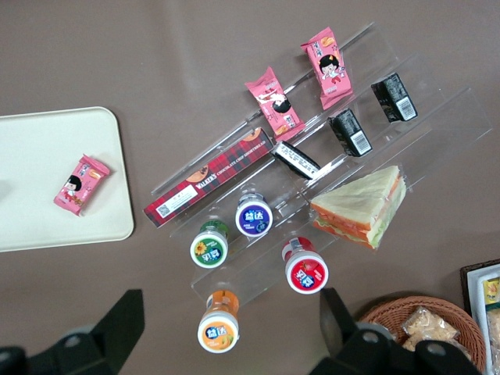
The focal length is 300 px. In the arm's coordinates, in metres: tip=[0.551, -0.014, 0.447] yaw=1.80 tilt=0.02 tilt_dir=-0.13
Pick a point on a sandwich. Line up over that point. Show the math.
Sandwich: pixel (356, 211)
Where the gripper would land: (250, 183)
Error right in the image ≈ 0.135 m
Error up in the image ≈ -0.012 m
Image right, in the arm's axes = (cos(yaw), sin(yaw)) = (cos(1.80), sin(1.80)) = (-0.227, 0.974)
Image up, in the arm's axes = (-sin(yaw), cos(yaw)) = (-0.974, -0.227)
Move = error right × image right + error up × image up = 0.135 × (-0.227, 0.974) + (-0.012) × (-0.974, -0.227) = (-0.019, 0.134) m
Target = tip + move = (0.551, -0.014) + (-0.019, 0.134) = (0.532, 0.120) m
Length of the move = √((-0.019)² + 0.134²) = 0.135 m
Lined up before the move (within 0.02 m)? 0.135 ≥ 0.02, so no
